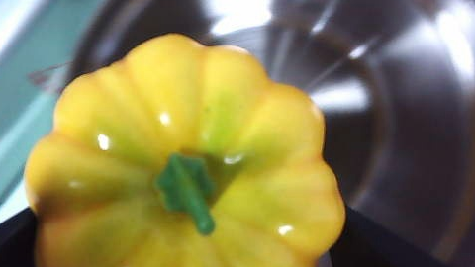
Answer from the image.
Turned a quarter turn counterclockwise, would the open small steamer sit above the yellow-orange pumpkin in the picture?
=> yes
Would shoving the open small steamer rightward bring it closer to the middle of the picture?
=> no
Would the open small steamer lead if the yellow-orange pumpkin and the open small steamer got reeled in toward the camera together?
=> no
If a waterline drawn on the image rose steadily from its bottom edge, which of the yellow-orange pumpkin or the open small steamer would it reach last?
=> the open small steamer
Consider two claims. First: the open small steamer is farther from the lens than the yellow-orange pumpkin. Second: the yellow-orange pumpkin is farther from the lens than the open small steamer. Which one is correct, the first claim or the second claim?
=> the first claim
